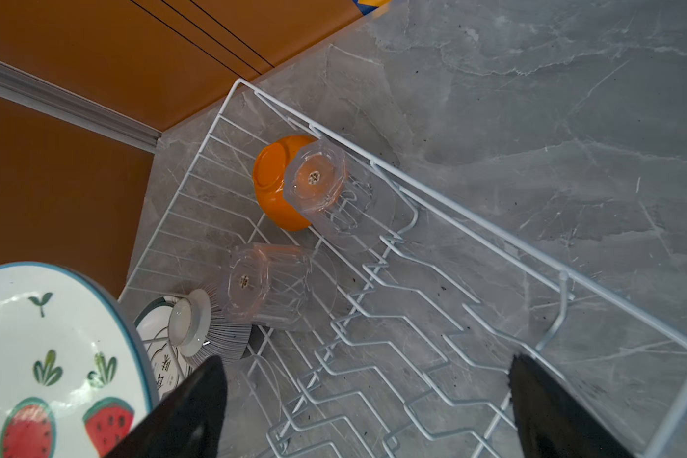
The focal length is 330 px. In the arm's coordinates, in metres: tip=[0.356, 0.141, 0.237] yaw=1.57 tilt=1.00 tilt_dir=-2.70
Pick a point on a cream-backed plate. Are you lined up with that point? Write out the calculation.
Cream-backed plate: pixel (36, 351)
Where the gripper would land if it went straight down: (518, 344)
Offset right in the picture ≈ -0.221 m
Offset up in the picture ≈ 0.001 m
Picture right, in the arm's axes = (cos(yaw), sin(yaw)) = (cos(1.57), sin(1.57)) = (0.001, 1.000)
Picture up, in the arm's axes = (-sin(yaw), cos(yaw)) = (-1.000, 0.001)
Move = offset right × picture right + offset up × picture up = -0.221 × (0.001, 1.000) + 0.001 × (-1.000, 0.001) = (-0.001, -0.221) m
Goal = tip + move = (0.356, 0.141) + (-0.001, -0.221) = (0.355, -0.080) m
Length of the move = √((-0.001)² + (-0.221)²) = 0.221 m
Lined up (within 0.02 m)? 0.221 ≥ 0.02, so no
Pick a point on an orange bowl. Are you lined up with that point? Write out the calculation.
Orange bowl: pixel (275, 157)
Where the gripper would land if it went straight down: (518, 344)
Offset right in the picture ≈ -0.215 m
Offset up in the picture ≈ 0.184 m
Picture right, in the arm's axes = (cos(yaw), sin(yaw)) = (cos(1.57), sin(1.57)) = (0.001, 1.000)
Picture up, in the arm's axes = (-sin(yaw), cos(yaw)) = (-1.000, 0.001)
Move = offset right × picture right + offset up × picture up = -0.215 × (0.001, 1.000) + 0.184 × (-1.000, 0.001) = (-0.184, -0.215) m
Goal = tip + move = (0.356, 0.141) + (-0.184, -0.215) = (0.172, -0.074) m
Length of the move = √((-0.184)² + (-0.215)²) = 0.283 m
Lined up (within 0.02 m)? 0.283 ≥ 0.02, so no
